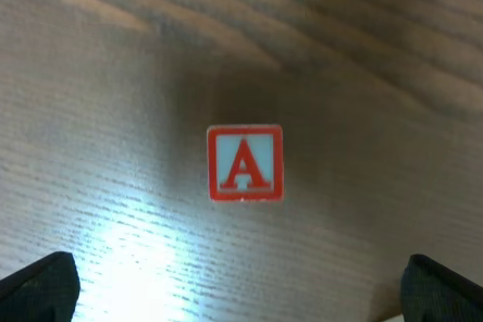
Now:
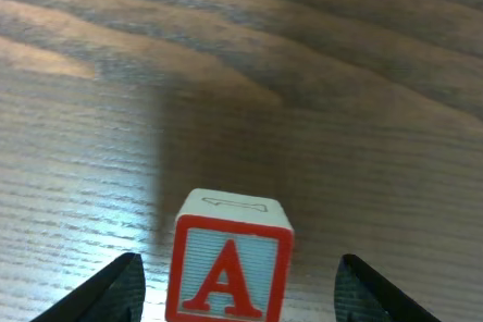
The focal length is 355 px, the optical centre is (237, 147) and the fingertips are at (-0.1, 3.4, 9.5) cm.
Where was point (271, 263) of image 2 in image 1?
[268, 152]
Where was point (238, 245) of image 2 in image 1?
[249, 141]
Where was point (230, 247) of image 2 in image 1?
[243, 144]
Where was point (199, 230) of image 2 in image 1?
[223, 135]
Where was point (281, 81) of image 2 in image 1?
[282, 53]
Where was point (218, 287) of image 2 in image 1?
[240, 171]
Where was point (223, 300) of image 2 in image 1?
[245, 179]
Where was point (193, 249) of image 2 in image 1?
[221, 148]
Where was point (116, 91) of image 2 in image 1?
[169, 46]
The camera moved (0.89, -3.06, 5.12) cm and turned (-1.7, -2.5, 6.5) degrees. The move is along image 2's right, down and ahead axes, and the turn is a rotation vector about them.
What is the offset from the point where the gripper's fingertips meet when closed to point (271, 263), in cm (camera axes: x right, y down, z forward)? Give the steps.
In image 1: (268, 152)
Lens distortion: small
With the camera's turn undone = (268, 152) rotated by (1.7, 2.5, -6.5) degrees = (283, 137)
Disparity in y = 137 - 263 = -126 px
Pixels from centre = 137 - 147 = -10 px
Depth = (focal length * move down - pixels from centre * move ahead) / disparity = (355 * (-3.06) - (-10) * 5.12) / (-126) = (-1086.3 - (-51.2)) / (-126) = -1035.1 / (-126) = 8.2 cm
Right of the camera = (x - centre x) * depth / focal length = (271 - 237) * 8.2 / 355 = 0.8 cm
Down from the camera = (y - centre y) * depth / focal length = (263 - 147) * 8.2 / 355 = 2.7 cm
Offset = (right, down, depth) - fingertips = (0.8, 2.7, 8.2) - (-0.1, 3.4, 9.5) = (0.9, -0.7, -1.3) cm
If I closed now, would that point be between the fingertips? maybe
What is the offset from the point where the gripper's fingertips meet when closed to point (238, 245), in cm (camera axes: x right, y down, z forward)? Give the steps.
In image 1: (249, 141)
Lens distortion: small
With the camera's turn undone = (249, 141) rotated by (1.7, 2.5, -6.5) degrees = (263, 128)
Disparity in y = 128 - 245 = -117 px
Pixels from centre = 128 - 147 = -19 px
Depth = (focal length * move down - pixels from centre * move ahead) / disparity = (355 * (-3.06) - (-19) * 5.12) / (-117) = (-1086.3 - (-97.28)) / (-117) = -989.02 / (-117) = 8.5 cm
Right of the camera = (x - centre x) * depth / focal length = (238 - 237) * 8.5 / 355 = 0.0 cm
Down from the camera = (y - centre y) * depth / focal length = (245 - 147) * 8.5 / 355 = 2.3 cm
Offset = (right, down, depth) - fingertips = (0.0, 2.3, 8.5) - (-0.1, 3.4, 9.5) = (0.1, -1.1, -1.0) cm
If I closed now, would that point be between the fingertips? maybe
